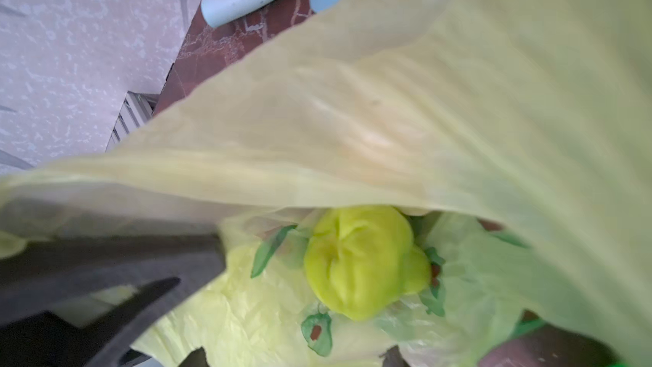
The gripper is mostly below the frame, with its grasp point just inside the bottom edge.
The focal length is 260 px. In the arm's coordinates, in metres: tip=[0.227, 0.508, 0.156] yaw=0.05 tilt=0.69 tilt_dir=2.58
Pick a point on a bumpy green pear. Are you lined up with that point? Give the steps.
Bumpy green pear: at (361, 262)
Going straight down, the gripper lands at: (345, 311)
Error right in the image ≈ 0.007 m
Error up in the image ≈ 0.025 m
Image right, in the arm's axes = (cos(yaw), sin(yaw)) = (cos(0.05), sin(0.05)) = (0.999, 0.050)
Image up, in the arm's axes = (-sin(yaw), cos(yaw)) = (-0.050, 0.999)
Move = error right × image right + error up × image up = 0.007 × (0.999, 0.050) + 0.025 × (-0.050, 0.999) = (0.006, 0.025) m
New position = tip + move = (0.227, 0.508) + (0.006, 0.025) = (0.233, 0.533) m
Distance to move = √(0.006² + 0.025²) = 0.026 m
Lined up (within 0.02 m)? 0.026 ≥ 0.02, so no
